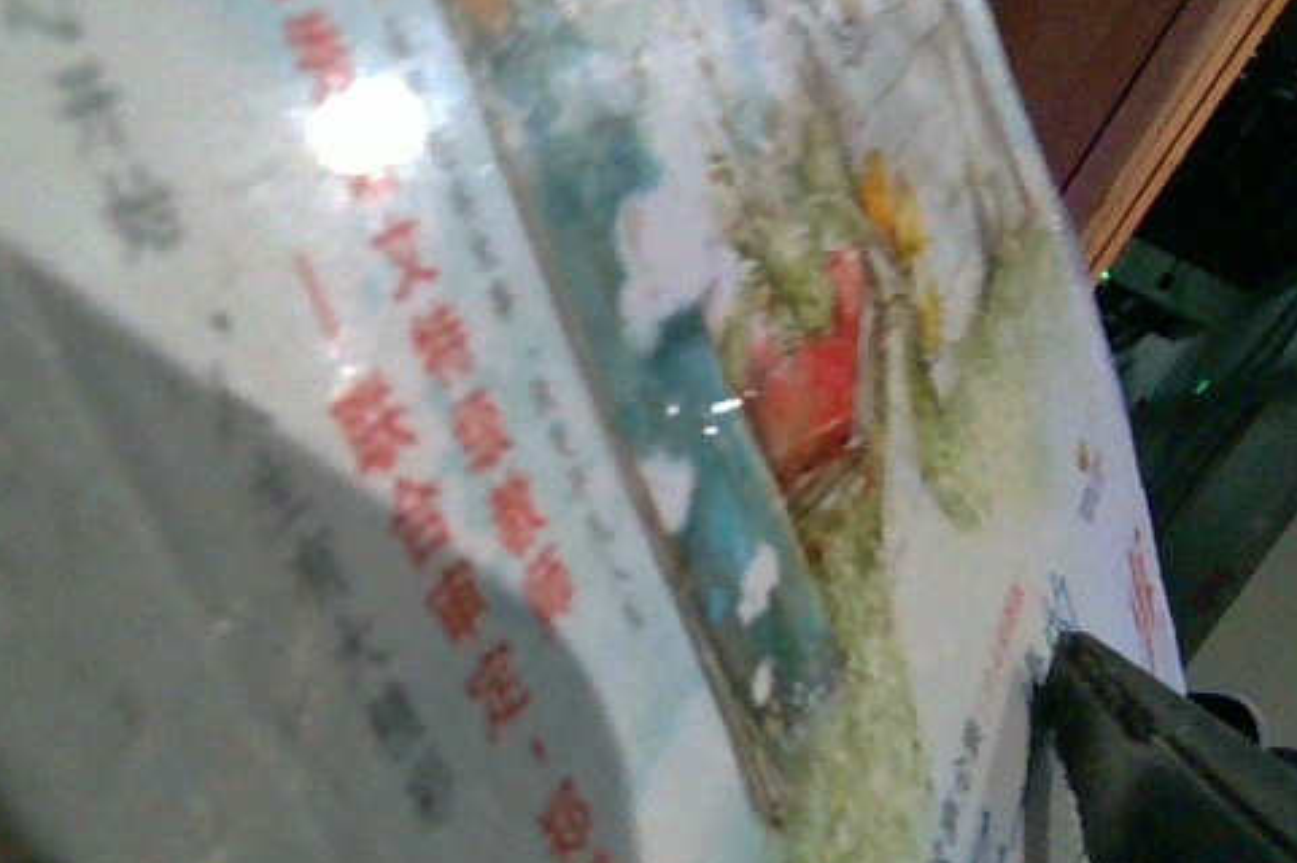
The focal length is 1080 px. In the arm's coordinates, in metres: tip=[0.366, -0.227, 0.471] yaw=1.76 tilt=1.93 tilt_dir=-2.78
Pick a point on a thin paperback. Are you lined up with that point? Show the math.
Thin paperback: pixel (521, 316)
Going straight down, the gripper lands at: (664, 665)
Offset right in the picture ≈ -0.025 m
Offset up in the picture ≈ -0.036 m (measured parallel to the ground, though from here the point appears above the landing spot)
Picture right, in the arm's axes = (cos(yaw), sin(yaw)) = (cos(1.76), sin(1.76)) = (-0.188, 0.982)
Picture up, in the arm's axes = (-sin(yaw), cos(yaw)) = (-0.982, -0.188)
Move = offset right × picture right + offset up × picture up = -0.025 × (-0.188, 0.982) + (-0.036) × (-0.982, -0.188) = (0.040, -0.018) m
Target = tip + move = (0.366, -0.227) + (0.040, -0.018) = (0.406, -0.245) m
Length of the move = √(0.040² + (-0.018)²) = 0.044 m
Lined up (within 0.02 m)? 0.044 ≥ 0.02, so no
